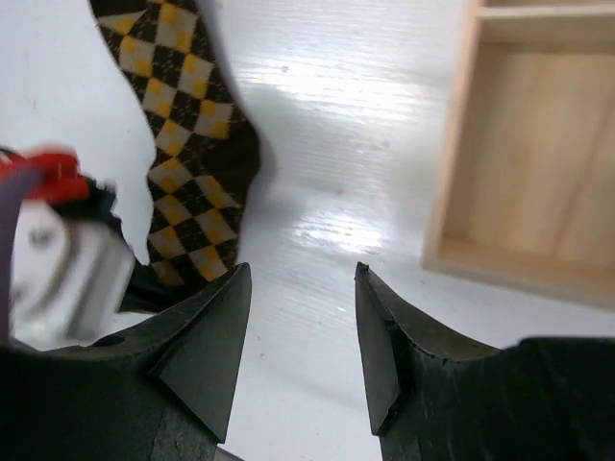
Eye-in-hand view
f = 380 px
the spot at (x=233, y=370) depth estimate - 122mm
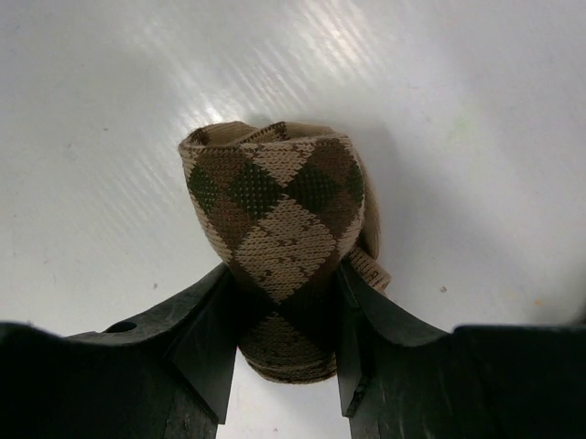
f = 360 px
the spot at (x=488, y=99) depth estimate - 140mm
